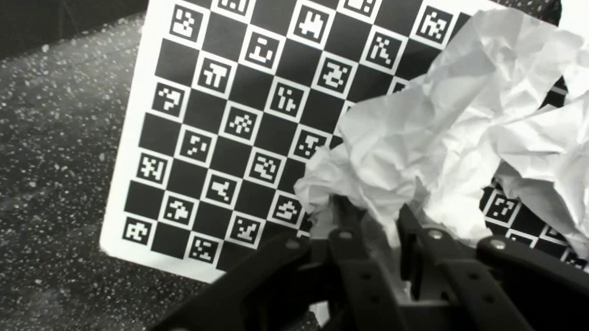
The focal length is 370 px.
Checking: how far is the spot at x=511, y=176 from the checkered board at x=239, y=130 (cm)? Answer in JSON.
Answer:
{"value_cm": 15.0}
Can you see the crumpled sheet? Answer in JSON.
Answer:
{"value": true}
